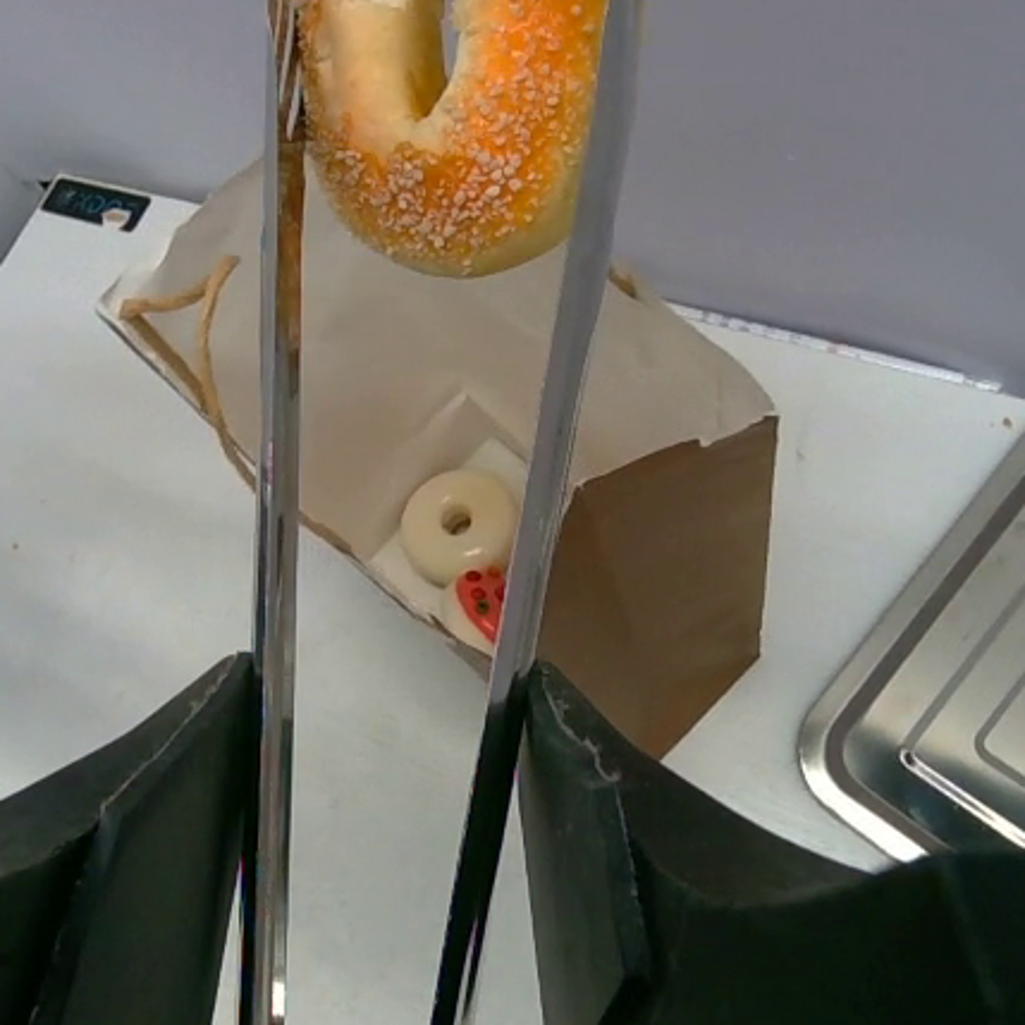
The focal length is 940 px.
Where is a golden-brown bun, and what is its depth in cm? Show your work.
Position in the image: (452, 173)
Endpoints: (309, 132), (586, 132)
Span in the image = 586 - 309 = 277 px
Actual span ≈ 4.6 cm
Depth = focal length * actual span / span in the image = 940 * 4.6 / 277 = 15.6 cm
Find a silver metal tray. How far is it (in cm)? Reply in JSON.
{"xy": [1009, 710], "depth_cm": 44.3}
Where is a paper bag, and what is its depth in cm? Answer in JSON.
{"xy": [419, 364], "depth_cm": 48.5}
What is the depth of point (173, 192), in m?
0.742
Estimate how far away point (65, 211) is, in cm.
77.9
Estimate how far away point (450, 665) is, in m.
0.539
